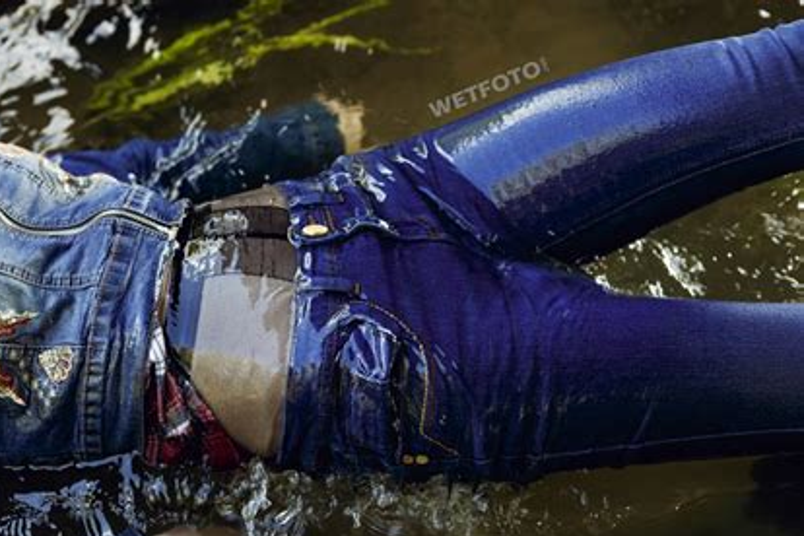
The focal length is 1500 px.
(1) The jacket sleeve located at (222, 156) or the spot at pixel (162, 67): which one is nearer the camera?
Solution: the jacket sleeve located at (222, 156)
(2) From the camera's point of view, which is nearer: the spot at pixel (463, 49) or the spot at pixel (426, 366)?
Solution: the spot at pixel (426, 366)
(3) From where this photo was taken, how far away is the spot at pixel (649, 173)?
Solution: roughly 1.46 m
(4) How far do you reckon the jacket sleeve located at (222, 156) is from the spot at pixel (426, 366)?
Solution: roughly 0.55 m
